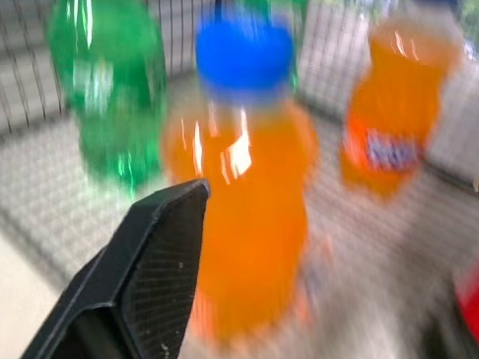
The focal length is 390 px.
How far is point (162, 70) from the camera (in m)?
0.242
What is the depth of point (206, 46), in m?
0.117
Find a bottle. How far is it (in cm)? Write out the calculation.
Pixel: (102, 35)
Edge pixels: (56, 73), (162, 47)
Size in the image = sqrt((162 - 56)**2 + (73 - 47)**2) = 109 px
True size ~ 6.0 cm
Distance = focal length * true size / size in the image = 390 * 6.0 / 109 = 21.5 cm
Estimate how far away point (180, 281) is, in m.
0.080
